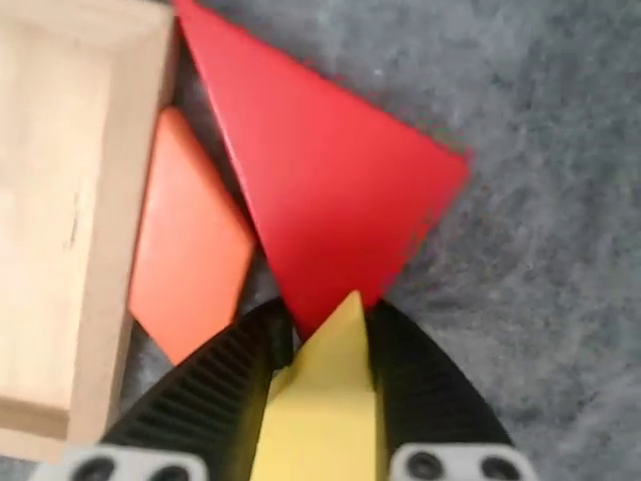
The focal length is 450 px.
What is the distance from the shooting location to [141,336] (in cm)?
12.7

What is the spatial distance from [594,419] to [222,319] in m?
0.116

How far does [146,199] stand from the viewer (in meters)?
0.103

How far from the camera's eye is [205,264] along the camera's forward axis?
0.353 feet

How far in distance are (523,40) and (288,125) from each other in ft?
0.179

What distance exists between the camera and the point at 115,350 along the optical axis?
0.118 metres

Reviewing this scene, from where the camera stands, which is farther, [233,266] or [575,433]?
[575,433]

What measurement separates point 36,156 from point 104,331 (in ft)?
0.147

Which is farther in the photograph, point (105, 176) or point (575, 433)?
point (575, 433)

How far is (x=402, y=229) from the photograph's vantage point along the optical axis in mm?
106

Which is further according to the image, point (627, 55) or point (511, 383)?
point (511, 383)

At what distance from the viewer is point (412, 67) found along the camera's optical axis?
0.102 m

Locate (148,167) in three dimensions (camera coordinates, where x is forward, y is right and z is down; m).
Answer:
(0.100, -0.037, -0.015)

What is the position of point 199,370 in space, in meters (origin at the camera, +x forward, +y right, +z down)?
(0.096, -0.024, 0.028)

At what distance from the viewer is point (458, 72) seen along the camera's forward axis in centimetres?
10.2

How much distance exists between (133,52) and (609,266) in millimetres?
125

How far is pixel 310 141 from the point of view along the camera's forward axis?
3.91 inches

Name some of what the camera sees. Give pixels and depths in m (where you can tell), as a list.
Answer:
- yellow triangle [321,401]
- red triangle [321,190]: 0.103 m
- tray [120,200]: 0.103 m
- grey desk [542,120]: 0.106 m
